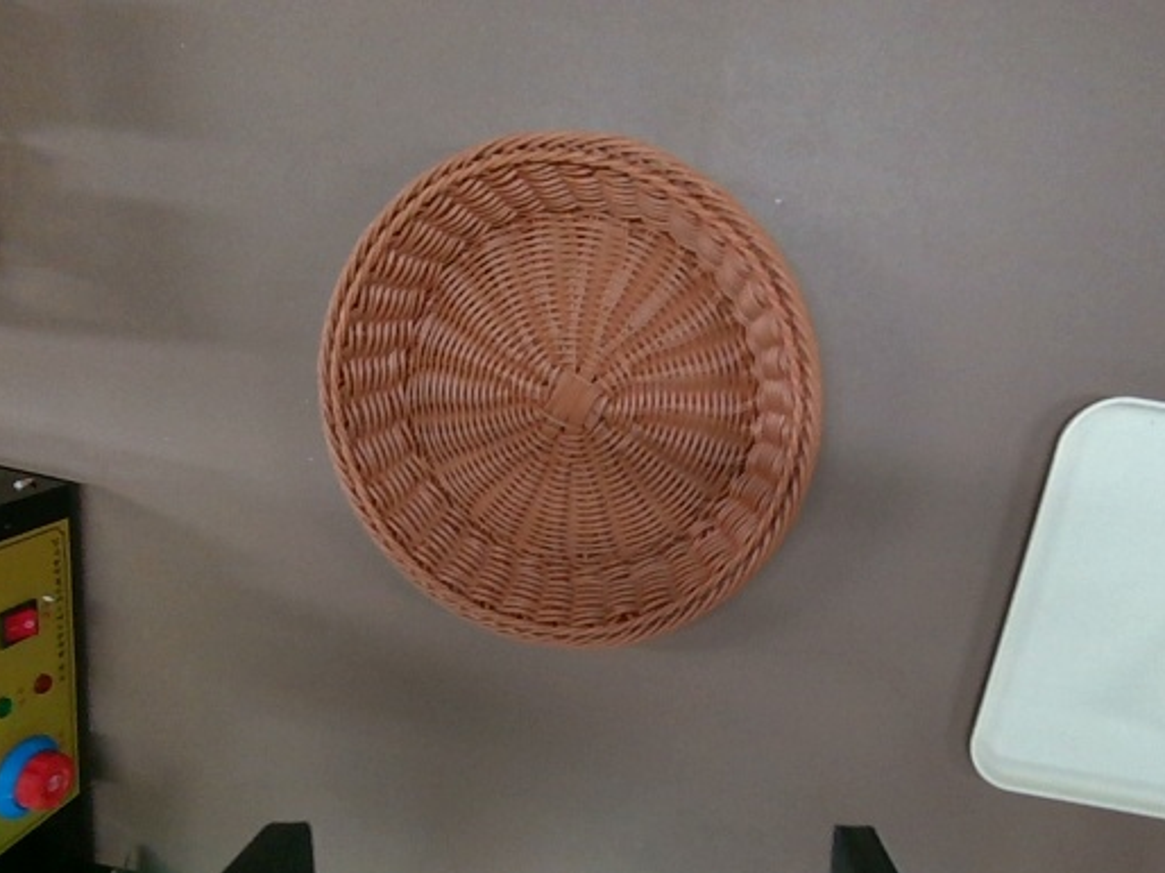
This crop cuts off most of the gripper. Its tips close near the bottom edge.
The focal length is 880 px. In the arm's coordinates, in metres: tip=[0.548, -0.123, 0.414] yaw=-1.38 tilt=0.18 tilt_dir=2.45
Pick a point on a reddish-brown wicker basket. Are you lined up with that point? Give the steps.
Reddish-brown wicker basket: at (572, 373)
Going straight down, the gripper lands at: (710, 462)
Offset right in the picture ≈ -0.085 m
Offset up in the picture ≈ 0.055 m
Picture right, in the arm's axes = (cos(yaw), sin(yaw)) = (cos(-1.38), sin(-1.38)) = (0.190, -0.982)
Picture up, in the arm's axes = (-sin(yaw), cos(yaw)) = (0.982, 0.190)
Move = offset right * picture right + offset up * picture up = -0.085 * (0.190, -0.982) + 0.055 * (0.982, 0.190) = (0.038, 0.094) m
Target = tip + move = (0.548, -0.123) + (0.038, 0.094) = (0.586, -0.029) m
Distance to move = sqrt(0.038^2 + 0.094^2) = 0.101 m
Lined up (within 0.02 m)? 0.101 >= 0.02, so no
